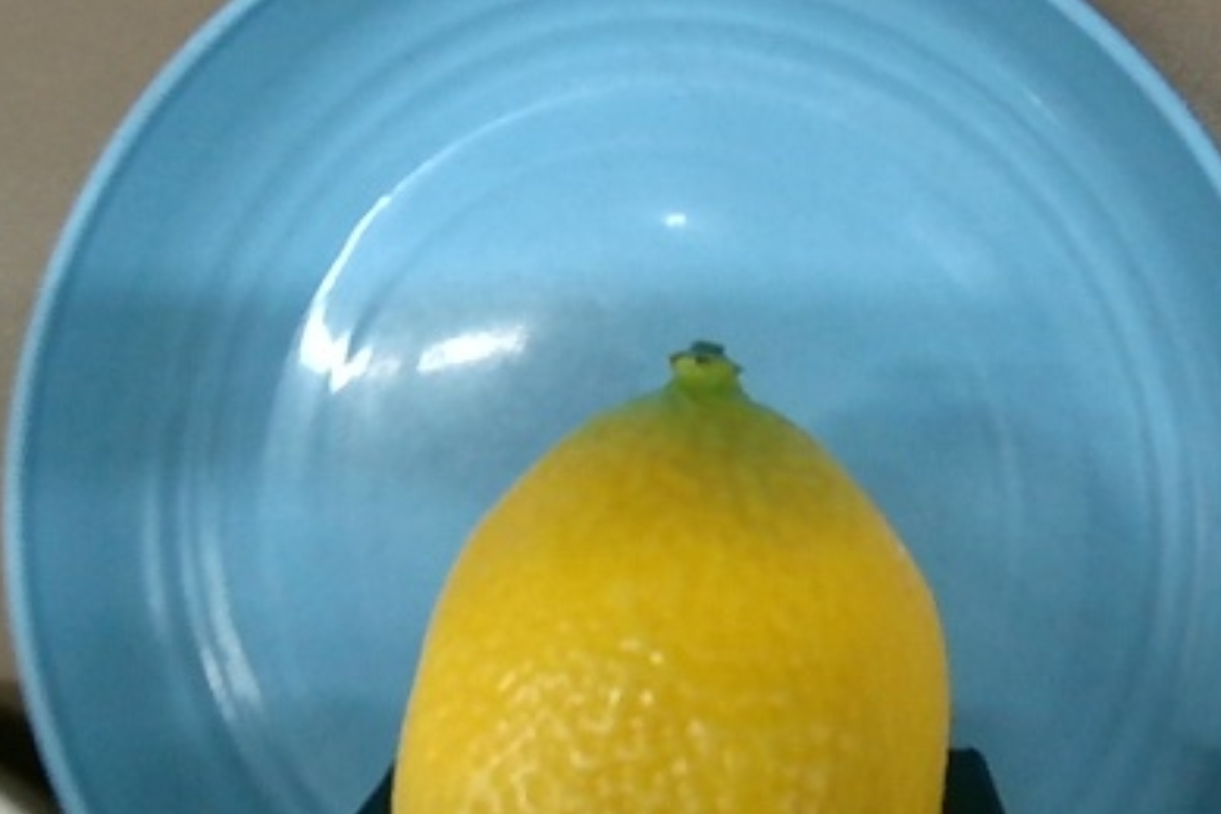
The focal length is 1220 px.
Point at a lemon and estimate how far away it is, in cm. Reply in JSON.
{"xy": [674, 743], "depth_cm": 11.0}
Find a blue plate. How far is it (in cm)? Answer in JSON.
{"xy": [590, 108], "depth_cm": 19.2}
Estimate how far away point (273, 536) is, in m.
0.203
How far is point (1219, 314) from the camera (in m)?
0.161
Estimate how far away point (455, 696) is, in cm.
12.0
